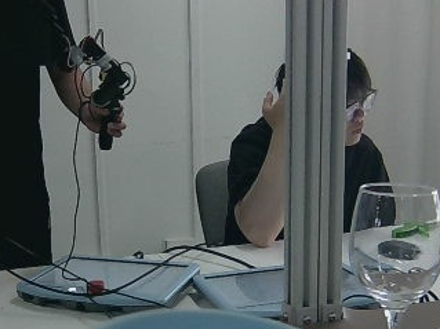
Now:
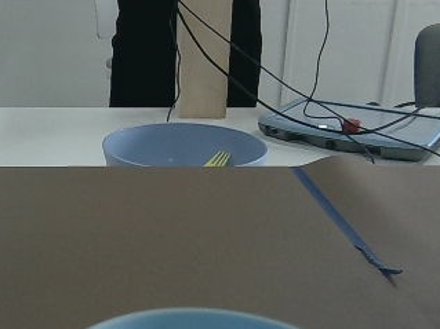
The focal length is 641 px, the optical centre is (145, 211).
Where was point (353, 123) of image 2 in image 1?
[97, 284]
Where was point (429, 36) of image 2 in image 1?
[204, 176]
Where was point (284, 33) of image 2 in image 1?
[94, 175]
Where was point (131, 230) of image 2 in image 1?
out of view
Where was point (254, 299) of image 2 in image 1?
out of view
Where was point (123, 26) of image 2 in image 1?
out of view
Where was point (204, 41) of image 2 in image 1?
out of view
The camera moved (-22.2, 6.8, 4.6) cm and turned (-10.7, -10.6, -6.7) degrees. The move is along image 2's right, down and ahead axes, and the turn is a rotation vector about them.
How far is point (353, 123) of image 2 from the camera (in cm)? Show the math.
Match in image 1: (97, 284)
Lens distortion: small
Corrected for the turn = (97, 284) rotated by (10.7, 10.6, 6.7) degrees = (215, 165)
Parallax in x = 215 - 353 = -138 px
Pixels from centre = 215 - 145 = 70 px
Depth = (focal length × move right - pixels from centre × move ahead) / parallax = (641 × (-22.2) - 70 × 4.6) / (-138) = (-14230.2 - 322) / (-138) = -14552.2 / (-138) = 105.5 cm
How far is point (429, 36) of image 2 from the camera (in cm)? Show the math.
Match in image 1: (204, 176)
Lens distortion: small
Corrected for the turn = (204, 176) rotated by (10.7, 10.6, 6.7) degrees = (342, 65)
Parallax in x = 342 - 429 = -87 px
Pixels from centre = 342 - 145 = 197 px
Depth = (focal length × move right - pixels from centre × move ahead) / parallax = (641 × (-22.2) - 197 × 4.6) / (-87) = (-14230.2 - 906.2) / (-87) = -15136.4 / (-87) = 174.0 cm
